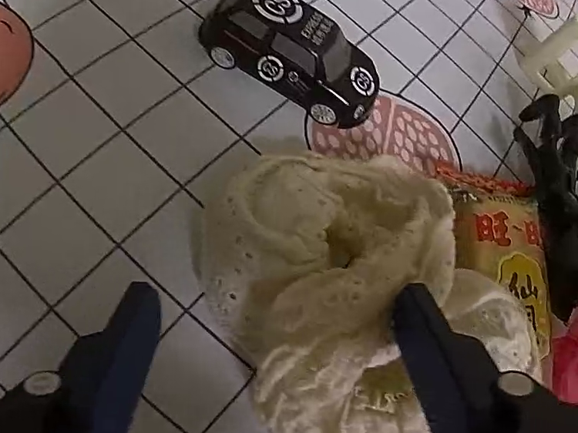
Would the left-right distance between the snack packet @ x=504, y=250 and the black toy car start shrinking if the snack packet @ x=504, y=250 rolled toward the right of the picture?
no

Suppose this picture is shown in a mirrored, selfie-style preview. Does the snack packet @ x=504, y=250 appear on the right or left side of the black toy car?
left

